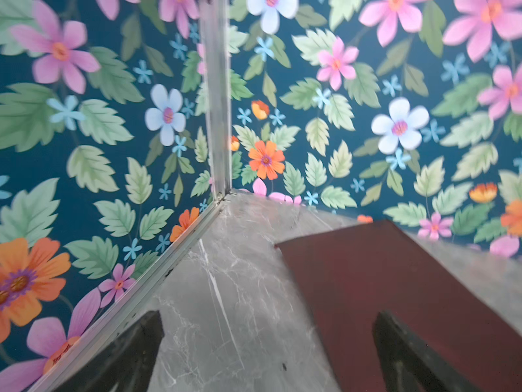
The separation between the fingertips and the paper near [393, 288] measures 12.3 inches.
